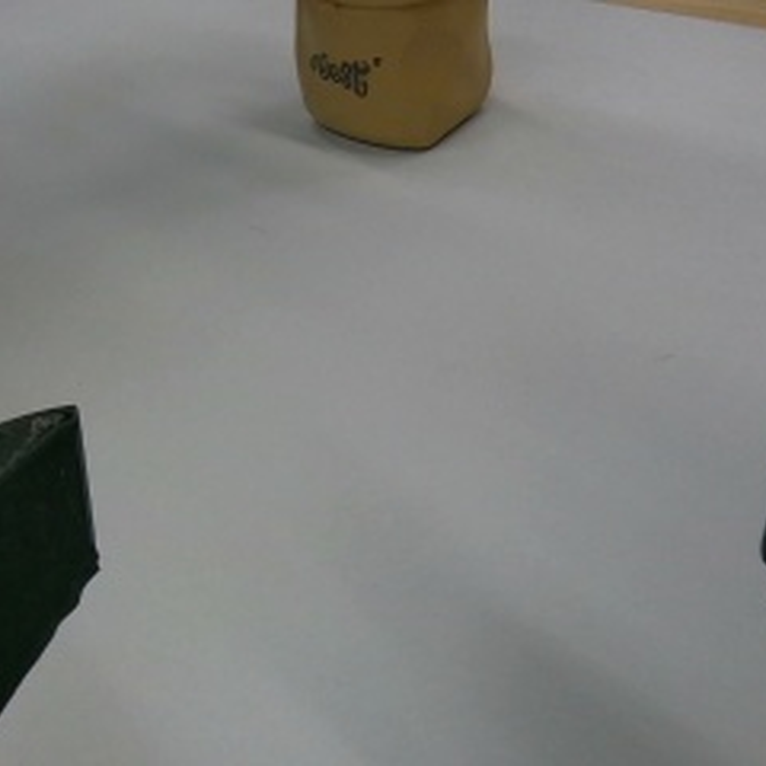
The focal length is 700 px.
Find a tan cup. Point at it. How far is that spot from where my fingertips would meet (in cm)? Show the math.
Where the fingertips would meet: pixel (417, 423), depth ≈ 11.2 cm
Tan cup: pixel (394, 55), depth ≈ 26.3 cm
Ahead = object depth − fingertip depth = 26.3 − 11.2 = 15.1 cm
Right of the fingertips ≈ 0.3 cm
Down from the fingertips ≈ -13.1 cm
Straight-line distance = √(ahead² + right² + down²) = √(15.1² + 0.3² + (-13.1)²) = 20.0 cm
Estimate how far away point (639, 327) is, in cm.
20.4
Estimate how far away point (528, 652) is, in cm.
14.4
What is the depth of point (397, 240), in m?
0.25
